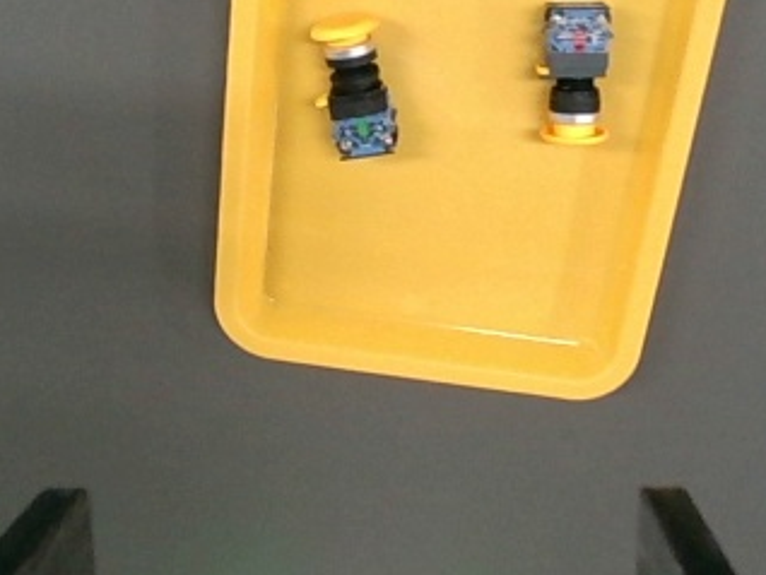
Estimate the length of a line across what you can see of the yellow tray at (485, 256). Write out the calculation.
Physical size ≈ 26.2 cm
Edge pixels: (230, 66), (692, 131)
Size in pixels = √((692 − 230)² + (131 − 66)²) = 467 px
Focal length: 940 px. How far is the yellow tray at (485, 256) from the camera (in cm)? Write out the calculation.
Depth = focal length × physical size ÷ size in pixels = 940 × 26.2 ÷ 467 = 52.7 cm
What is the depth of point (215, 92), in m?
0.56
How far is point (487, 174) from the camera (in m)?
0.57
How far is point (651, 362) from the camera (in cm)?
60.6
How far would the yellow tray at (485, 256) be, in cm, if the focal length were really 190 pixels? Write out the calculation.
Depth = focal length × physical size ÷ size in pixels = 190 × 26.2 ÷ 467 = 10.7 cm
